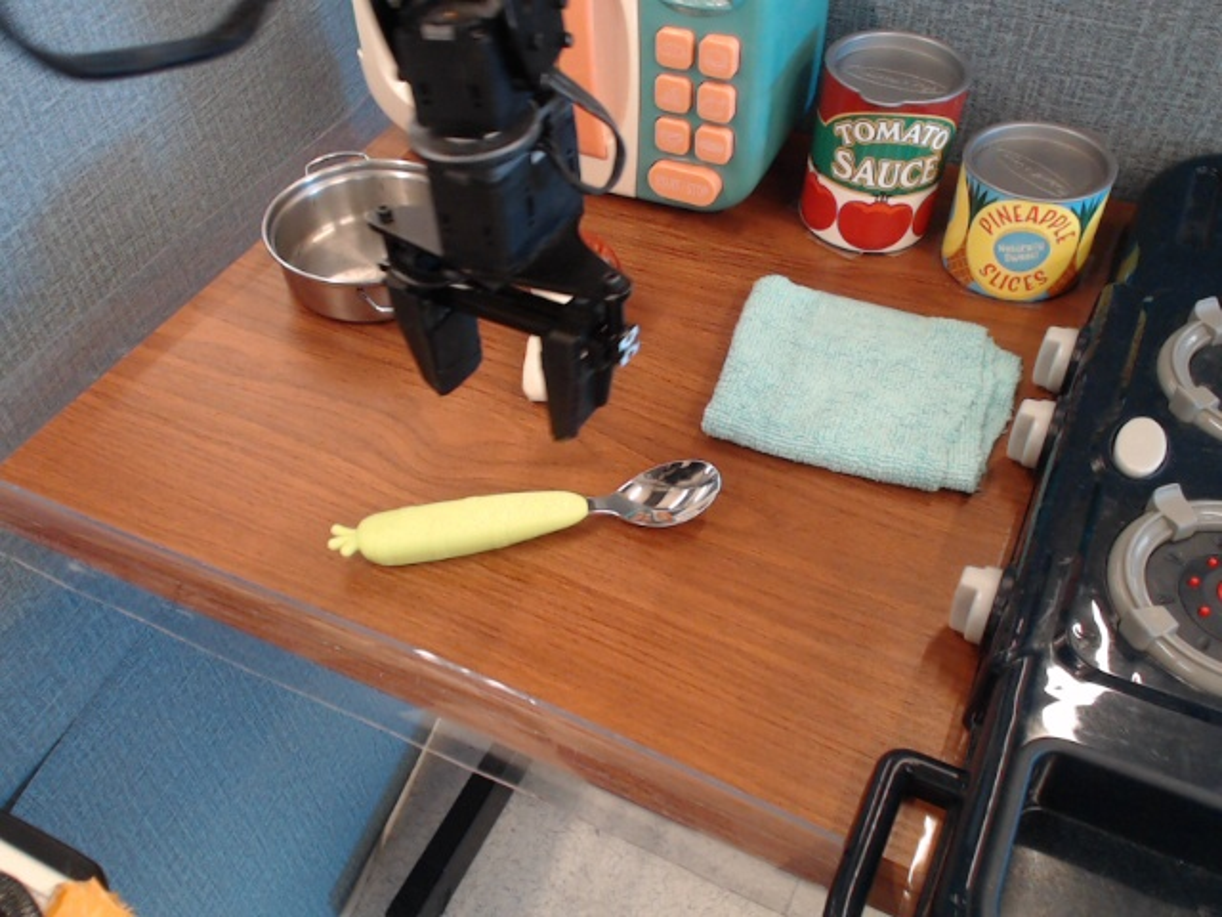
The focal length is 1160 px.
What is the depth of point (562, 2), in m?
0.349
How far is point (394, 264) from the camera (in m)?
0.405
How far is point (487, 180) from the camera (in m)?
0.348
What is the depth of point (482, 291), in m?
0.395
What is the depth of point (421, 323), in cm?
40.7
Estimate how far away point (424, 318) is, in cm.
40.7
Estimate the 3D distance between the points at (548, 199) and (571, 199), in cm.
1.4
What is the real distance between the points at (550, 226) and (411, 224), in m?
0.051
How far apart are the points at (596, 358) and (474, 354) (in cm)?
7.5
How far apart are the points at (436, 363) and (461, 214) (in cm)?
7.2
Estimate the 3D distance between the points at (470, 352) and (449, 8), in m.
0.139
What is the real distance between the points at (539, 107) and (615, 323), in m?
0.070
